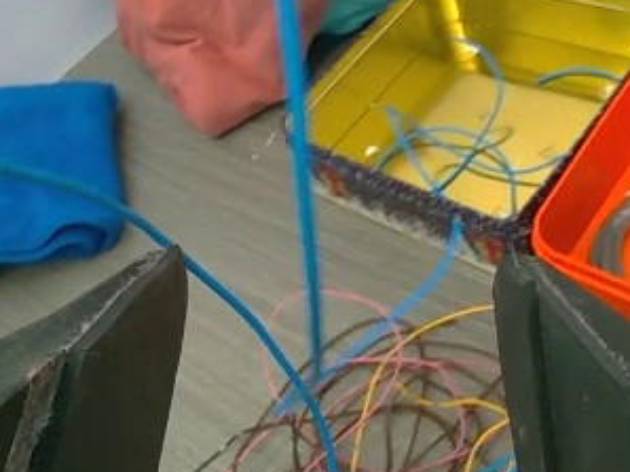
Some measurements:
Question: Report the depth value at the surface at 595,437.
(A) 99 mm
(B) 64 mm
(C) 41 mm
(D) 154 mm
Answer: (A) 99 mm

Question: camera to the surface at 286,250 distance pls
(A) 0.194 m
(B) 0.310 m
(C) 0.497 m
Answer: (C) 0.497 m

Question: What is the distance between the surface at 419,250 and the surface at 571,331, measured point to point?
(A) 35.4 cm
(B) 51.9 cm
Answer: (A) 35.4 cm

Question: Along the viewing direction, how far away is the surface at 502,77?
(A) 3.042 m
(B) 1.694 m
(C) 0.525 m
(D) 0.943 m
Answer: (C) 0.525 m

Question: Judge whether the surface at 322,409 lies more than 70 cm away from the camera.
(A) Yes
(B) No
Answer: (B) No

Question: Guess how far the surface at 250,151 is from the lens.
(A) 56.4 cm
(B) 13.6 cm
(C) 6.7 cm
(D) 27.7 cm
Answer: (A) 56.4 cm

